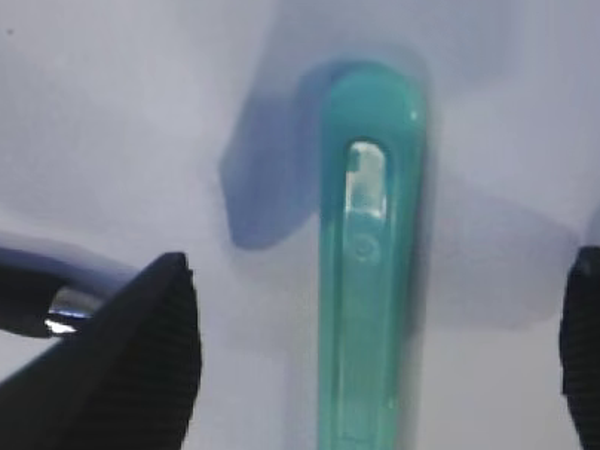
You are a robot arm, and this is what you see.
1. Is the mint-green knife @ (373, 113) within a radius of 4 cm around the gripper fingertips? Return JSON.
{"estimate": true}
